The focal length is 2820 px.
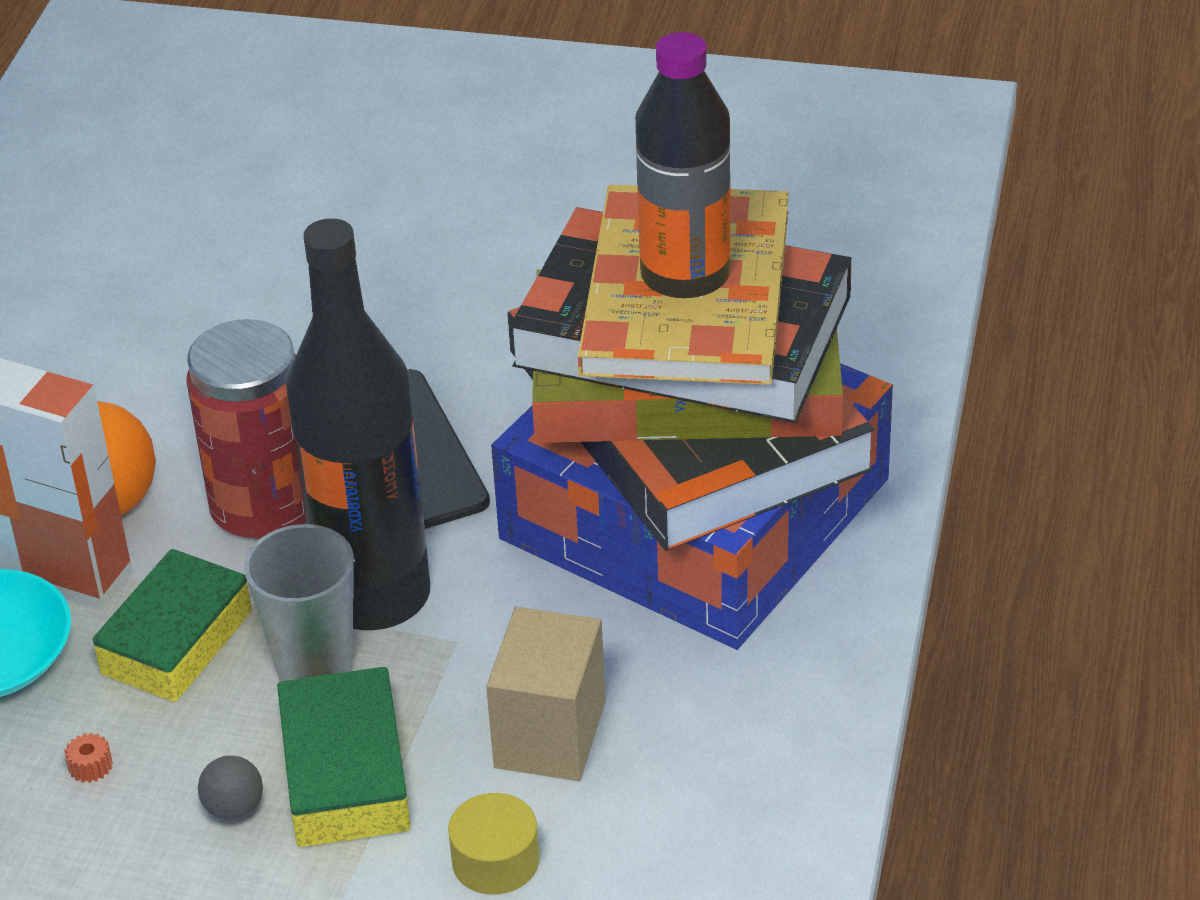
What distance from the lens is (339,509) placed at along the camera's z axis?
1784 mm

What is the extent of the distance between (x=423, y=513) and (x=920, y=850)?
756mm

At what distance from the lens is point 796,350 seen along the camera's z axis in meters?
1.756

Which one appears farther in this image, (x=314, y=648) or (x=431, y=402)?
(x=431, y=402)

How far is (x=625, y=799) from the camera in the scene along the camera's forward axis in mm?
1742

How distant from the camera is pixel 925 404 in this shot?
6.566 ft

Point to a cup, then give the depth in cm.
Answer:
[304,599], 174.0 cm

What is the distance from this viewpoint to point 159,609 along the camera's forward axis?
6.003 feet

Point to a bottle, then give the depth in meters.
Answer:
[358,436], 1.741 meters

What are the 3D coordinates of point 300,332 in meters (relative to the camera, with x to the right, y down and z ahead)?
(-0.221, -0.087, 2.085)

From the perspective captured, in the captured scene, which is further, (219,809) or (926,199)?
(926,199)

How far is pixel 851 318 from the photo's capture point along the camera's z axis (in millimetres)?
2074

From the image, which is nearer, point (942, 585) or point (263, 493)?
point (263, 493)

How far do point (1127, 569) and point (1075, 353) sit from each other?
0.322 m

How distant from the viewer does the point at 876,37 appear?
3.410m

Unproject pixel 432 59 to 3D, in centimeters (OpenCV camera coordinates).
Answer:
(-13.9, -32.3, 233.8)

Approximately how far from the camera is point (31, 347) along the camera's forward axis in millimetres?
2083

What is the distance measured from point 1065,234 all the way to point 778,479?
1.411 metres

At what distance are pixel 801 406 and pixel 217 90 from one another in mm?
753
